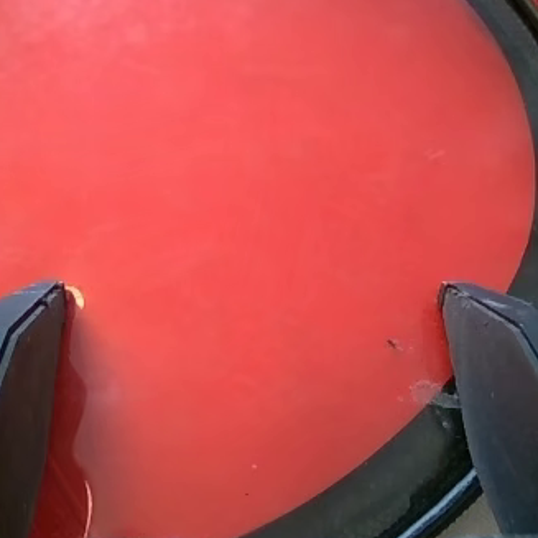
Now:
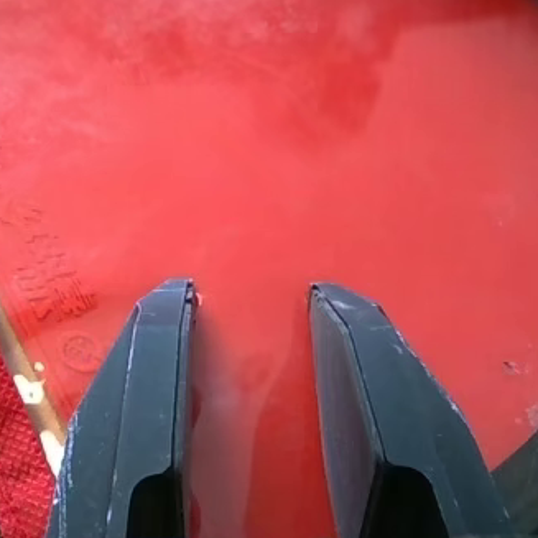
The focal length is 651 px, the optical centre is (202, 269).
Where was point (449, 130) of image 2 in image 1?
[348, 108]
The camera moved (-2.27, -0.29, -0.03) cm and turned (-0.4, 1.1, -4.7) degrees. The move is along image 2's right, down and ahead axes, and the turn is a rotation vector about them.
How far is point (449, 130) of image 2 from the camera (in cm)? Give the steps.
Match in image 1: (348, 108)
Lens distortion: small
Corrected for the turn = (348, 108) rotated by (0.4, -1.1, 4.7) degrees = (348, 116)
Shift in x = 348 − 449 = -101 px
Pixels from centre = 348 − 202 = 146 px
Depth = (focal length × move right − pixels from centre × move ahead) / shift = (651 × (-2.27) − 146 × (-0.03)) / (-101) = (-1477.77 − (-4.38)) / (-101) = -1473.39 / (-101) = 14.6 cm
